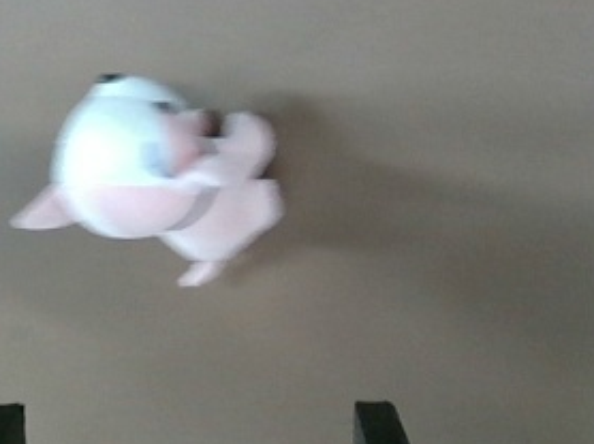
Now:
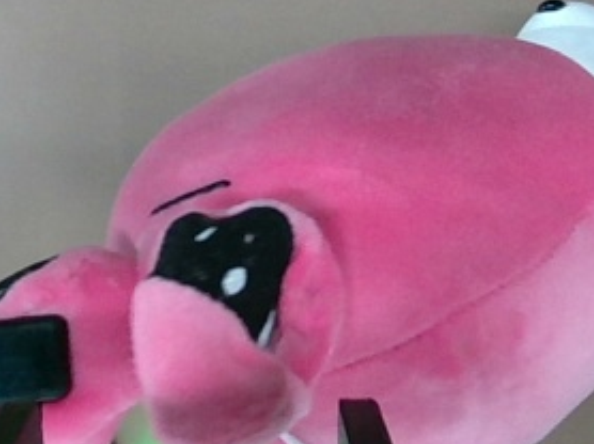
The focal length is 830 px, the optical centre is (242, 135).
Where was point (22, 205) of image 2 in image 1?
out of view
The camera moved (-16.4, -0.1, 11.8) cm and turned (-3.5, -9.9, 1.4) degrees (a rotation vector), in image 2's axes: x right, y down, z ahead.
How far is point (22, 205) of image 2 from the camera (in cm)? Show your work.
Match in image 1: out of view, so can't triangulate
Depth ≈ 106.0 cm
